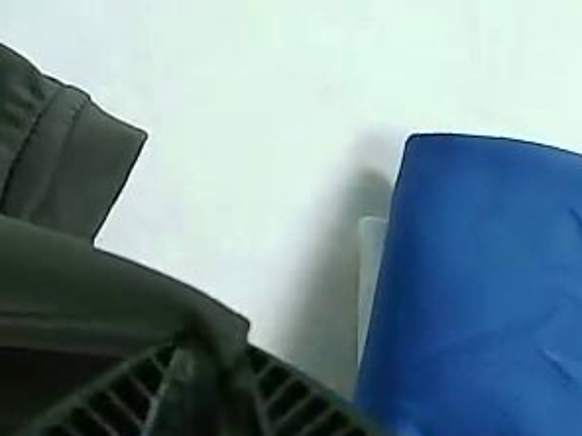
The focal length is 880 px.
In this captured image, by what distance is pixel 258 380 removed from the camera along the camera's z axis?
4.77 inches

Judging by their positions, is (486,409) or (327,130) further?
(327,130)

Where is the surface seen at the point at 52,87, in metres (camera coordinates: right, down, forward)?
(-0.065, -0.035, 0.239)

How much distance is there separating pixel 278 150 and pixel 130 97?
0.05m

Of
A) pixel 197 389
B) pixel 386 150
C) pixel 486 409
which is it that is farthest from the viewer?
pixel 386 150

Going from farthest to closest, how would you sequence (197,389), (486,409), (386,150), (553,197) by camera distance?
1. (386,150)
2. (553,197)
3. (486,409)
4. (197,389)

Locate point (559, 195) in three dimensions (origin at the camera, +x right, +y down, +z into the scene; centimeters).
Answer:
(7.2, -0.6, 23.9)

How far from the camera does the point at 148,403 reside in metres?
0.12

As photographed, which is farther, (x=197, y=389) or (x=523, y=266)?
(x=523, y=266)

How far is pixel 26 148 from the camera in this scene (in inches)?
8.99

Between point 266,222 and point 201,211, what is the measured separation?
19 mm

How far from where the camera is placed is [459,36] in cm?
31.3

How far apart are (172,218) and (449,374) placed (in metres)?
0.09

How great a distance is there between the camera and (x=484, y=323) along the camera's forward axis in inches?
8.23

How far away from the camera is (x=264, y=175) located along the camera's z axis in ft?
0.86

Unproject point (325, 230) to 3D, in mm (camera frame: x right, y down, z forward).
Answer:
(10, 4, 260)

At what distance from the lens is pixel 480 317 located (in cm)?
21.0

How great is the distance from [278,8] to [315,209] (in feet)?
0.24

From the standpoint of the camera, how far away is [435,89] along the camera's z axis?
298mm

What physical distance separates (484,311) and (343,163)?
0.258ft

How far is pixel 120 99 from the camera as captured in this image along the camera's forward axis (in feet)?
0.85

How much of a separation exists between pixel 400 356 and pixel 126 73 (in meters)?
0.12
